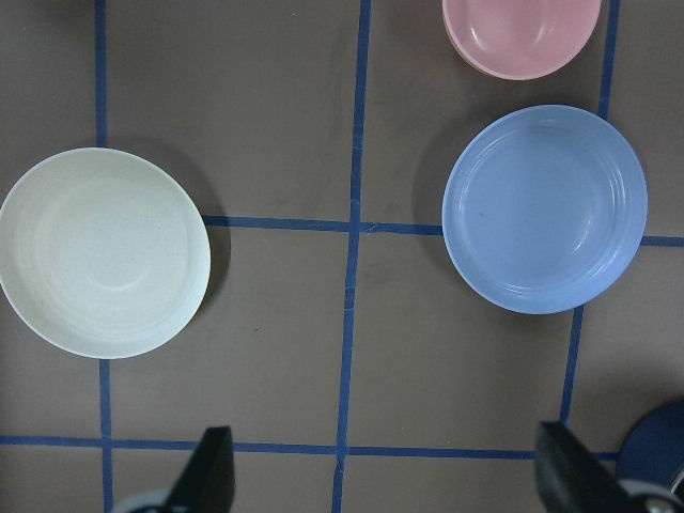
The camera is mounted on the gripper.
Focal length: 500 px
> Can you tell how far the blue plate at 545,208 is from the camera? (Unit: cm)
49.5 cm
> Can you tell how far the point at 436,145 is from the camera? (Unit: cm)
48.6 cm
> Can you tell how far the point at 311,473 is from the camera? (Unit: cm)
53.4 cm
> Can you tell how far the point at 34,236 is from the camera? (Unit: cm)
47.6 cm
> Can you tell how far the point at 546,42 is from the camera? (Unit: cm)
45.2 cm
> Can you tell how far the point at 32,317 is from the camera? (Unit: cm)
47.5 cm
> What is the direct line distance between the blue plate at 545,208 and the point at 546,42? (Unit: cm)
15.5 cm
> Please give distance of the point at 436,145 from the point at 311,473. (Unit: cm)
36.7 cm
